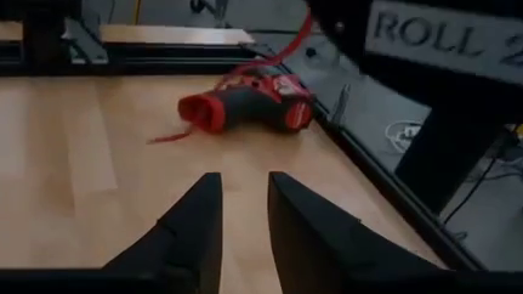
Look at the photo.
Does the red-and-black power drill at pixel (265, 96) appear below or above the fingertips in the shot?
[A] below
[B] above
B
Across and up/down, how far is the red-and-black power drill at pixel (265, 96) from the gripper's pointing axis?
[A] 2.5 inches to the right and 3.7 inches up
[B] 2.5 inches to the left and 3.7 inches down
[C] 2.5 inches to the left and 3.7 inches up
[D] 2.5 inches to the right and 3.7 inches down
D
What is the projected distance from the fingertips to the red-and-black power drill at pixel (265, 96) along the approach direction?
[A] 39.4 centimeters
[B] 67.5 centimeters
A
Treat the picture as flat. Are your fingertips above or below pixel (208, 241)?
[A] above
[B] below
A
